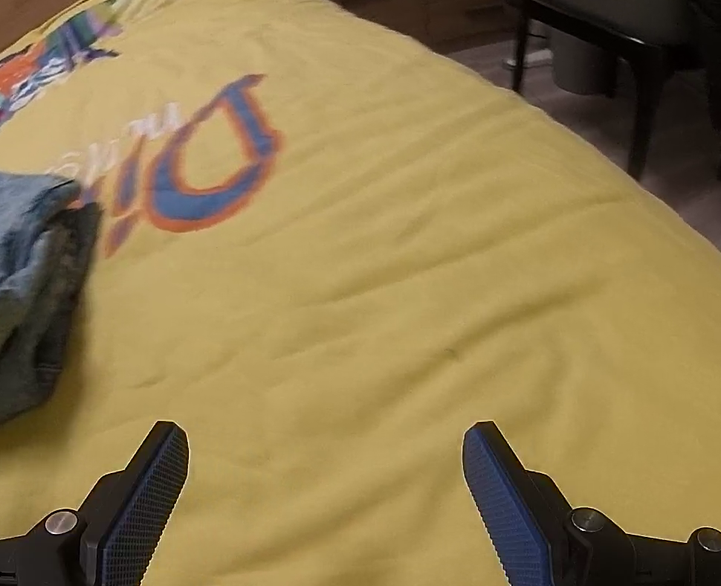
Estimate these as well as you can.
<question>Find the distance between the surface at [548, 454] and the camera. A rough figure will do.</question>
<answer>~18cm</answer>
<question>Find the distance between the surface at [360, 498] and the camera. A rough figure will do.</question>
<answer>~19cm</answer>
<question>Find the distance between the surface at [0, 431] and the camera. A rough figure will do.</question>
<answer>~23cm</answer>
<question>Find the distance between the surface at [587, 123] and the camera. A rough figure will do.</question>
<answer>~117cm</answer>
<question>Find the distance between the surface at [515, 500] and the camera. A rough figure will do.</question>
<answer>~8cm</answer>
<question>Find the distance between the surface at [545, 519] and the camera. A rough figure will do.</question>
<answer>~8cm</answer>
